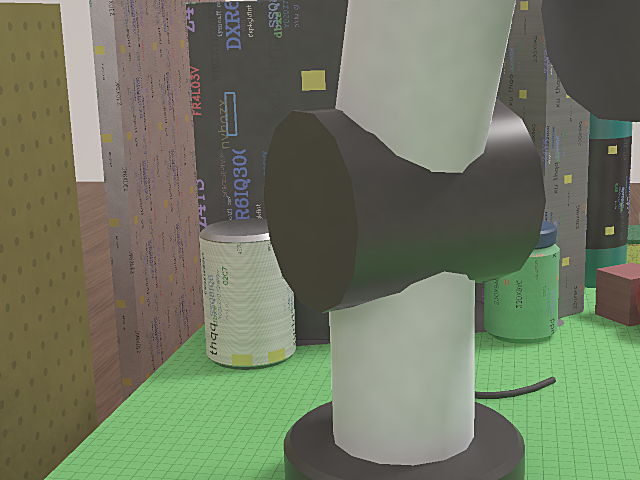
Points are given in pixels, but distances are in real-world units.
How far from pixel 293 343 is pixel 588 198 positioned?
35.0cm

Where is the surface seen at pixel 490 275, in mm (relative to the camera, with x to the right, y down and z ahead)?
(93, 19, 524)

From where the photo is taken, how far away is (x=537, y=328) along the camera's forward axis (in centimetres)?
79.7

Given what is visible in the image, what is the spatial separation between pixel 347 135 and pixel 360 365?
12.9 cm

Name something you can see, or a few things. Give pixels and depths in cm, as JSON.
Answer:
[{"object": "cube", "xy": [618, 293], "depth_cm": 84.7}, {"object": "jar", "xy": [526, 296], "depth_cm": 79.0}]

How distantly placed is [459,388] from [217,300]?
0.931 ft

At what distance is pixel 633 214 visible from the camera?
4495 millimetres

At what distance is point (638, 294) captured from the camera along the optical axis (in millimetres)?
814

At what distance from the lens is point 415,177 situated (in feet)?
1.544

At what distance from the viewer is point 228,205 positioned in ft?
2.672

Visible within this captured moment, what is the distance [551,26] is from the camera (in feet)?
1.557

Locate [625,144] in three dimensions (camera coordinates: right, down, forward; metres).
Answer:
(0.300, -0.094, 0.937)

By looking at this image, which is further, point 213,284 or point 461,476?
point 213,284

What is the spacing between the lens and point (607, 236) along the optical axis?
3.116ft

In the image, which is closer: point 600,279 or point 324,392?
point 324,392

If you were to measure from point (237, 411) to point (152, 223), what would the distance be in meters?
1.376

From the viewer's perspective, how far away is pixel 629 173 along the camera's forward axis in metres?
0.954

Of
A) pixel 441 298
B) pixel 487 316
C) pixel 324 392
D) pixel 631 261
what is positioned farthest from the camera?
pixel 631 261
